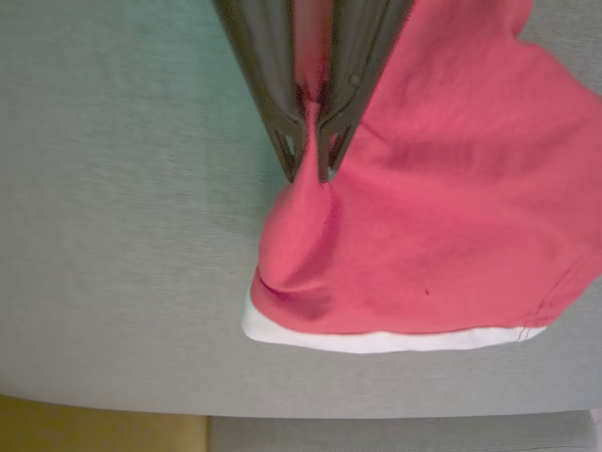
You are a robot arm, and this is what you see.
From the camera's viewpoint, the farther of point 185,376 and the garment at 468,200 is point 185,376.
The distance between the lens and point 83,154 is 18.6 cm.
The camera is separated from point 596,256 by 17.9 cm.
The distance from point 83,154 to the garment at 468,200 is 22.0 cm.
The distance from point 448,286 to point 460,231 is 3.7 cm.
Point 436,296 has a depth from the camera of 18.9 cm.
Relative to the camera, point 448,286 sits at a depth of 18.6 cm.
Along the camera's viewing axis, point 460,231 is 16.9 cm out.
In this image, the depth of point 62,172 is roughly 19.2 cm.
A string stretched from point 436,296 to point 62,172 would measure 24.2 cm.
